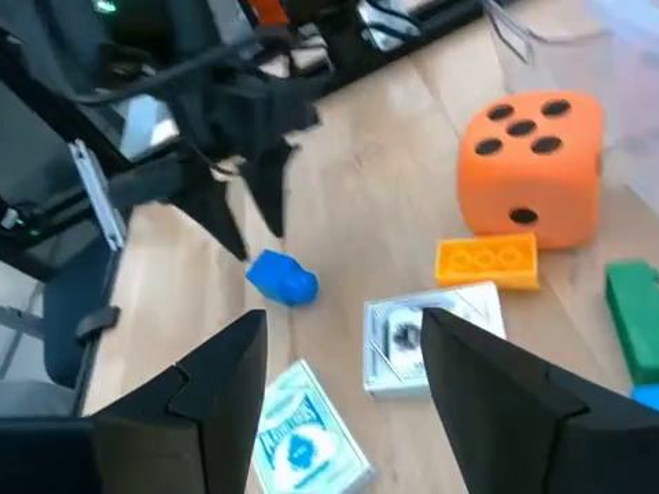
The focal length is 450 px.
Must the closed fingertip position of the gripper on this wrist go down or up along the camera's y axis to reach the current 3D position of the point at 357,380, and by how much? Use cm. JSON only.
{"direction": "down", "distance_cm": 7.5}

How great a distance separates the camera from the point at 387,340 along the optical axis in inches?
11.90

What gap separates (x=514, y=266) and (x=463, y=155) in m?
0.080

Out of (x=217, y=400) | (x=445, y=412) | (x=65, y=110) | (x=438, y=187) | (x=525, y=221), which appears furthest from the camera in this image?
(x=65, y=110)

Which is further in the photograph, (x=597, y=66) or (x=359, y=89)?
(x=359, y=89)

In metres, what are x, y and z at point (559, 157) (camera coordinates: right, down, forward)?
(0.131, -0.052, 0.262)

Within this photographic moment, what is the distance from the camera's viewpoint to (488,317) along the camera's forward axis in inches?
11.20

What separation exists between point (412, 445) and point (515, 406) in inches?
8.94

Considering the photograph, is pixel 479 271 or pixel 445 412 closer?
pixel 445 412

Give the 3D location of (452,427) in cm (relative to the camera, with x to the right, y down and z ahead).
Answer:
(2.4, 3.6, 9.0)

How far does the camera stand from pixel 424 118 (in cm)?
46.6

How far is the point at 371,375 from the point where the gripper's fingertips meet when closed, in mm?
195

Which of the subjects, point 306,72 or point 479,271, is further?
point 306,72

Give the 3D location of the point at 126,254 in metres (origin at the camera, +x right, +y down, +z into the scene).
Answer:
(-0.258, 0.010, 0.547)

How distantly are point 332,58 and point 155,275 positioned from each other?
0.343m

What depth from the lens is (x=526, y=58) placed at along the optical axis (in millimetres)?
357

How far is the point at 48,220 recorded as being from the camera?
68.4 cm

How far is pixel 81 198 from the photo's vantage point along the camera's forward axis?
67.4 centimetres

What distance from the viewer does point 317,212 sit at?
445 millimetres

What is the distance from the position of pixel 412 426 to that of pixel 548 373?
22.8 centimetres

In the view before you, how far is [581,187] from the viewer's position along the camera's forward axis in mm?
266

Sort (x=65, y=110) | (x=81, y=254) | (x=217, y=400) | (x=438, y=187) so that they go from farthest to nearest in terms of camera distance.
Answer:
(x=81, y=254) > (x=65, y=110) > (x=438, y=187) > (x=217, y=400)

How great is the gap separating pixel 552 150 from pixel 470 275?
0.092 meters

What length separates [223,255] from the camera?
464 mm

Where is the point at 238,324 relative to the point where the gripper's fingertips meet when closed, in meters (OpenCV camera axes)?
(-0.023, -0.003, -0.016)

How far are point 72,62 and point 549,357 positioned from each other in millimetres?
321

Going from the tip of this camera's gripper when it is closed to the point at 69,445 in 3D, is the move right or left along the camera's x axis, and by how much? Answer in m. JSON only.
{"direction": "left", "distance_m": 0.023}
